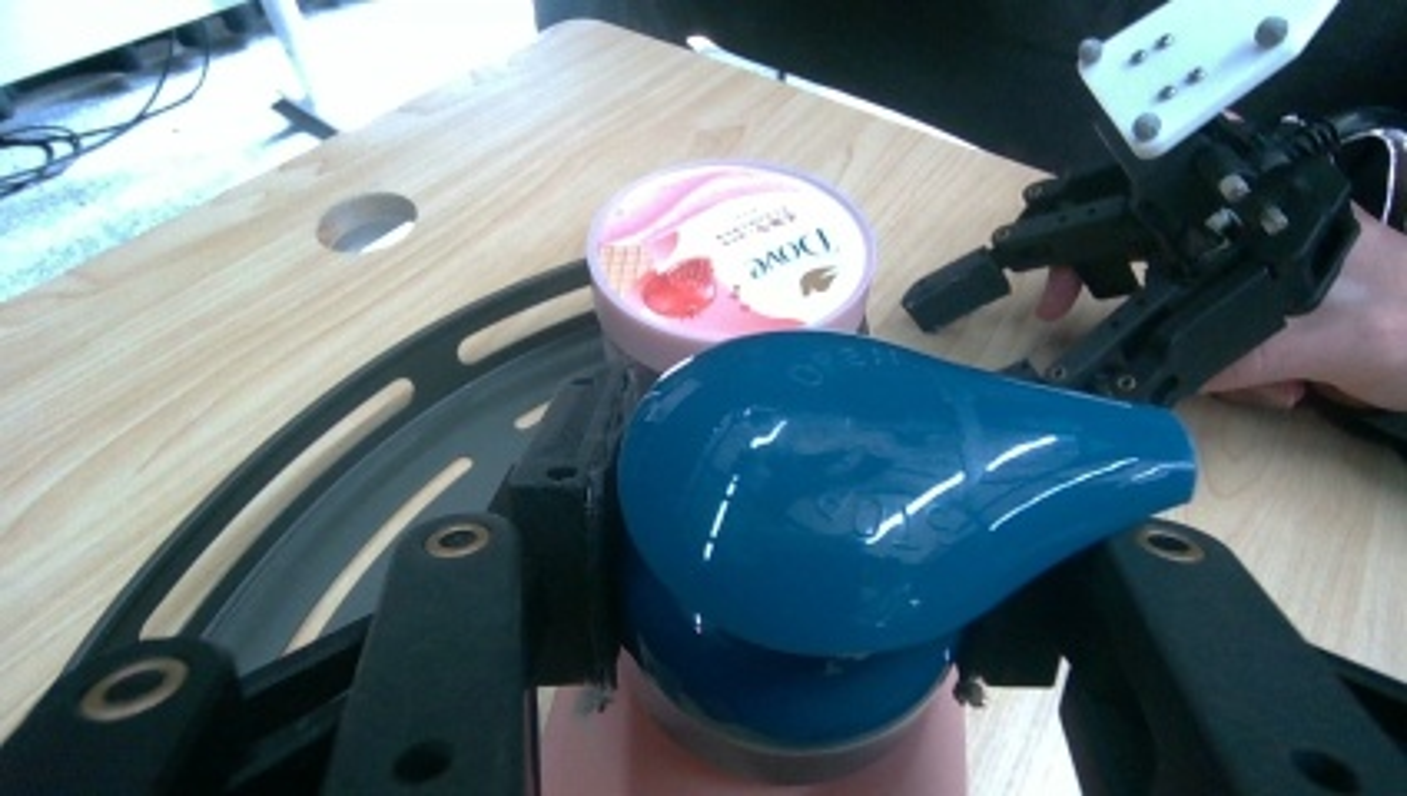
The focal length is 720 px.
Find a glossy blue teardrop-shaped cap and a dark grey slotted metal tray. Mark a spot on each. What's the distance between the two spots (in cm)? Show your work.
Glossy blue teardrop-shaped cap: at (861, 499), depth: about 6.7 cm
Dark grey slotted metal tray: at (330, 482), depth: about 25.6 cm
Gap across the image: about 14.9 cm
Depth gap = 25.6 - 6.7 = 18.9 cm
Straight-line distance = sqrt(gap across the image^2 + depth gap^2) = sqrt(14.9^2 + 18.9^2) = 24.1 cm
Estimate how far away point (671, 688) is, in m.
0.077
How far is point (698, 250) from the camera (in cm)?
23.8
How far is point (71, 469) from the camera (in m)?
0.270
